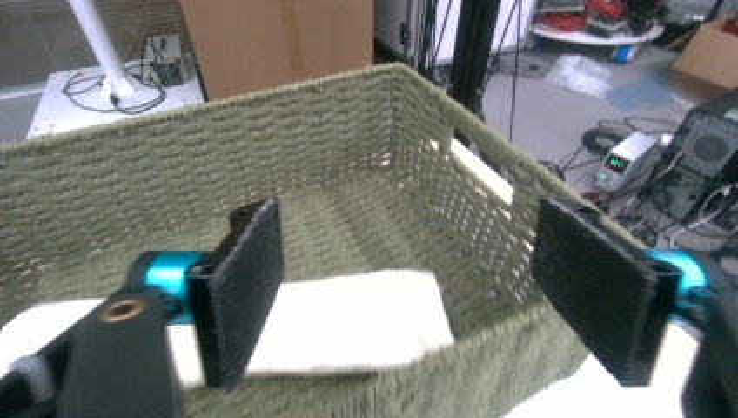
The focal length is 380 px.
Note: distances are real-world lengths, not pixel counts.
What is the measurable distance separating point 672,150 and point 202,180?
142.1 centimetres

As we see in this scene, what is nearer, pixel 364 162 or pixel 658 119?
pixel 364 162

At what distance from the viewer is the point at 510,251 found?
28.0cm

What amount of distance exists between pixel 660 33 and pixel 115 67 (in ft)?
10.06

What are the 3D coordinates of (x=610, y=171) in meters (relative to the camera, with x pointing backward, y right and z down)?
(-1.319, 0.847, -0.129)

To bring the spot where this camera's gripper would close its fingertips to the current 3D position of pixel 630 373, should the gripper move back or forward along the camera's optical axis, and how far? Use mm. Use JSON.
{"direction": "back", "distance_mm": 34}

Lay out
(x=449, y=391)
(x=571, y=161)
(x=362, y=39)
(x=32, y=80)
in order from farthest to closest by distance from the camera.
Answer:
(x=32, y=80), (x=362, y=39), (x=571, y=161), (x=449, y=391)

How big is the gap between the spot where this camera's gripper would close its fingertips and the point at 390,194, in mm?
275

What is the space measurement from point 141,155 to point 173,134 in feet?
0.10

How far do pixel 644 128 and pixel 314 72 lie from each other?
1.55 m

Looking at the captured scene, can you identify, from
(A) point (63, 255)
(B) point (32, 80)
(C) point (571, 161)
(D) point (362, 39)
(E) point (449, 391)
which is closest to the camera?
(E) point (449, 391)

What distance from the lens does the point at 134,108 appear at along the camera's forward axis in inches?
64.11

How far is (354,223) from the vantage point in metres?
0.36

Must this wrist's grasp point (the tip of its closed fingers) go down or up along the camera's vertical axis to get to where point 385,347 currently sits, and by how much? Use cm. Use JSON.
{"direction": "down", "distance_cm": 8.3}

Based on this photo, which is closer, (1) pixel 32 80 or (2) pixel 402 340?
(2) pixel 402 340

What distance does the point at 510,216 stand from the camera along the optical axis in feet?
0.89

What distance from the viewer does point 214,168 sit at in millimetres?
330

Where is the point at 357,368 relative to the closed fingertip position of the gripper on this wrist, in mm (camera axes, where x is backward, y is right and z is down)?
(-126, -16, 94)

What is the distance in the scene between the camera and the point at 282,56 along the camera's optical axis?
162.6cm

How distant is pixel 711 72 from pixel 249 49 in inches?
84.77

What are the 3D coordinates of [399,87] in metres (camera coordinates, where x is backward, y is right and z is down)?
(-0.353, 0.029, -0.112)

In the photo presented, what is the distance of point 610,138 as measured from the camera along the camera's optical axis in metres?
1.62

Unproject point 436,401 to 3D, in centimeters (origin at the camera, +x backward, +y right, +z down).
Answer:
(-16.8, 3.0, 8.6)

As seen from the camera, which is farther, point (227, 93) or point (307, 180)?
point (227, 93)

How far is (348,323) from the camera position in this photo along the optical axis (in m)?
0.26

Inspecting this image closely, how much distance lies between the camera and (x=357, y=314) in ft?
0.86

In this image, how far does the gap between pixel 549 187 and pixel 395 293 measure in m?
0.12
